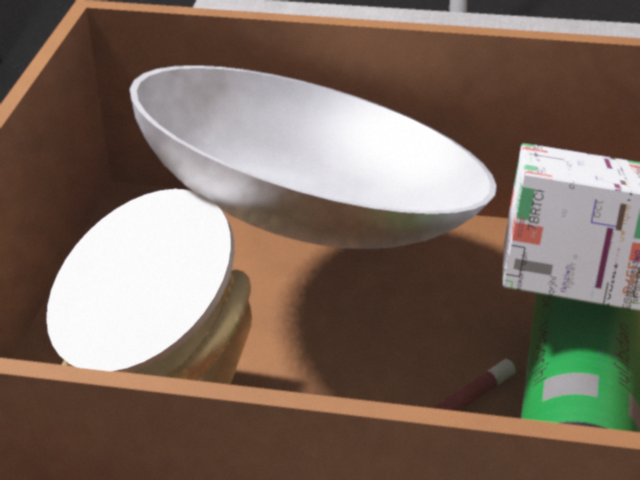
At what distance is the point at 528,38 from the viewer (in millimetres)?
721

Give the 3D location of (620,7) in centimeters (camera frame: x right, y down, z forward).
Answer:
(54.1, -41.8, 248.1)

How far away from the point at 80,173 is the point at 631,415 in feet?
1.128

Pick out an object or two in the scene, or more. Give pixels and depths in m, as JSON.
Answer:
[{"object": "bowl", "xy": [307, 157], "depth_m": 0.723}]

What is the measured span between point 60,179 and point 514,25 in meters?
0.383

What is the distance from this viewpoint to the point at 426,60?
0.740 meters

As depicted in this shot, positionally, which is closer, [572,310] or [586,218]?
[586,218]

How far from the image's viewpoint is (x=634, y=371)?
24.57 inches

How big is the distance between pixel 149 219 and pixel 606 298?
0.206 metres

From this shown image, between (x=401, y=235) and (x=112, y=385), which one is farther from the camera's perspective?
(x=401, y=235)

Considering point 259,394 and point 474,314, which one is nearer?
point 259,394

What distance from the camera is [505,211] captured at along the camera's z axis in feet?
2.588

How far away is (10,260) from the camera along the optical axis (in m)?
0.692

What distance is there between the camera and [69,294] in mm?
615

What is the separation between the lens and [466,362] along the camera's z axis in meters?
0.694

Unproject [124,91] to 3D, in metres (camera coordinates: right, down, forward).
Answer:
(-0.112, -0.085, 0.791)

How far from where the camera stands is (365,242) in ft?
1.985

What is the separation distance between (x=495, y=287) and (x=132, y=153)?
0.761 feet
